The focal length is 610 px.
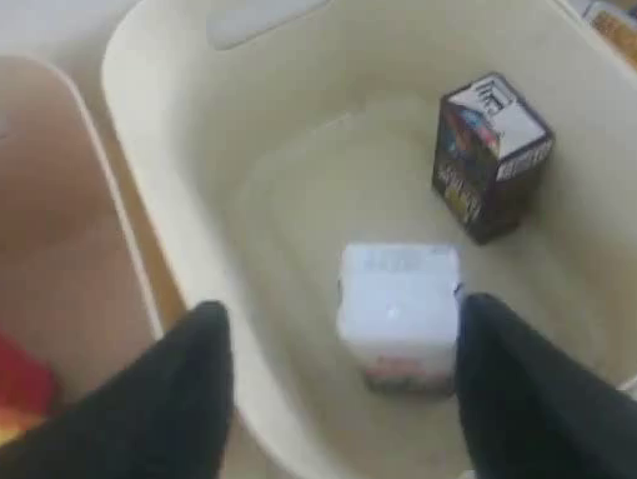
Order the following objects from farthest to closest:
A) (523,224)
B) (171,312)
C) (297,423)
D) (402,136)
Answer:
(402,136)
(523,224)
(297,423)
(171,312)

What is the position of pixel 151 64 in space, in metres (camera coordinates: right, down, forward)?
(-0.080, -0.084, 0.296)

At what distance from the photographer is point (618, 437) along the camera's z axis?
6.8 centimetres

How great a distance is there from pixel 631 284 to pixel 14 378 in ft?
0.961

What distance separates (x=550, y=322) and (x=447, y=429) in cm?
7.7

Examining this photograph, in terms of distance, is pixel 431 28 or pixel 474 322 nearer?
pixel 474 322

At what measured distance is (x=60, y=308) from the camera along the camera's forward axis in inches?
15.07

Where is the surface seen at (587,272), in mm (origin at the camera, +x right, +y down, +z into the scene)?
(131, 16, 297)

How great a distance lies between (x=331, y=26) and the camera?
1.152 feet

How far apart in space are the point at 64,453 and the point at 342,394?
264mm

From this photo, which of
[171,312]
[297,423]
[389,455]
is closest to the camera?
[171,312]

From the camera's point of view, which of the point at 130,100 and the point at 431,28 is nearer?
the point at 130,100

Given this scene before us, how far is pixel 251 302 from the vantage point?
326mm

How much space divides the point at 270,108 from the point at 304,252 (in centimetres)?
9.1

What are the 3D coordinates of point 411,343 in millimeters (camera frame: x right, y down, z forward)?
(37, 41, 246)

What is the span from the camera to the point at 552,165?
0.286 m

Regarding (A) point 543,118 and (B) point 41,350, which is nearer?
(A) point 543,118

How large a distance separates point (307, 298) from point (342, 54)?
148 mm

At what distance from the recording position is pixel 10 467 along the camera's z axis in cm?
6.4

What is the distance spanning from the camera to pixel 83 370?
363 mm

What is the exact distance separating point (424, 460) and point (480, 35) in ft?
0.675

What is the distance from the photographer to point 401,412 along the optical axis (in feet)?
1.036

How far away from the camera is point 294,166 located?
401 millimetres
